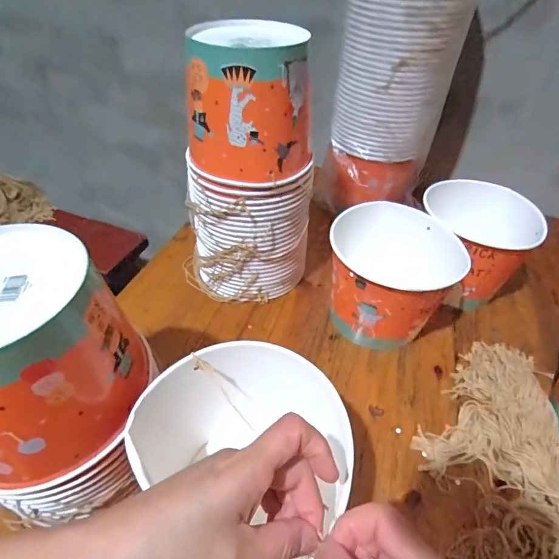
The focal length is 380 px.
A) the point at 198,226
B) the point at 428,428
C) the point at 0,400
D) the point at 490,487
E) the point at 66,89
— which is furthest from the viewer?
the point at 66,89

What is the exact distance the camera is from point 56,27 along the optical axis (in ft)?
2.979

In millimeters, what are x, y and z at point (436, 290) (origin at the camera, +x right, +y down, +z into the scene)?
(172, 12, 416)

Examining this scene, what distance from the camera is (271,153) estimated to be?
0.417 meters

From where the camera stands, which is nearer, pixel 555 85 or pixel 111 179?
pixel 555 85

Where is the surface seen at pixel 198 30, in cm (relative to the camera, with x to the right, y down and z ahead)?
(-8.8, -27.3, 41.9)

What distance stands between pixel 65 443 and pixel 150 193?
1.039 metres

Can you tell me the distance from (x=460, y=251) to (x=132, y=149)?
101.0 centimetres

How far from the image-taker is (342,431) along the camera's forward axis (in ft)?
0.941

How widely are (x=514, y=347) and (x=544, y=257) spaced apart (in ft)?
0.839

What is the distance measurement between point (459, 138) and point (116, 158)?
3.125 ft

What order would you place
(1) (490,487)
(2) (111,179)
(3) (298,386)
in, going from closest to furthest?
(3) (298,386) < (1) (490,487) < (2) (111,179)

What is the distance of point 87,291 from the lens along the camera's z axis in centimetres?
25.4

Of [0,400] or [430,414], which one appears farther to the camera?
[430,414]

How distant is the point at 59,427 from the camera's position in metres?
0.265

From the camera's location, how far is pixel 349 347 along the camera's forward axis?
50.9 centimetres

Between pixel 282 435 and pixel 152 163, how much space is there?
1.101 metres

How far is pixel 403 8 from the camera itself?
49.3cm

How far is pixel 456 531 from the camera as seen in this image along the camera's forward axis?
356mm

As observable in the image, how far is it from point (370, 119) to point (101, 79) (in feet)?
2.586

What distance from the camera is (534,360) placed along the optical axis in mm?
501

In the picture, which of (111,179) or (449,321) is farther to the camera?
(111,179)

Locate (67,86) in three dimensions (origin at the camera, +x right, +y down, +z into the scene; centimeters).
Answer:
(-56.8, -51.7, 102.1)
